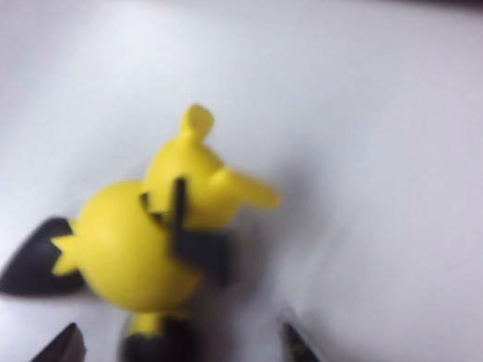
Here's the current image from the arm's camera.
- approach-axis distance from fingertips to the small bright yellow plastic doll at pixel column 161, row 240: 0.6 cm
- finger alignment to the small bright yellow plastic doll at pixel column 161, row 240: left: 0.4 cm, then up: 2.1 cm
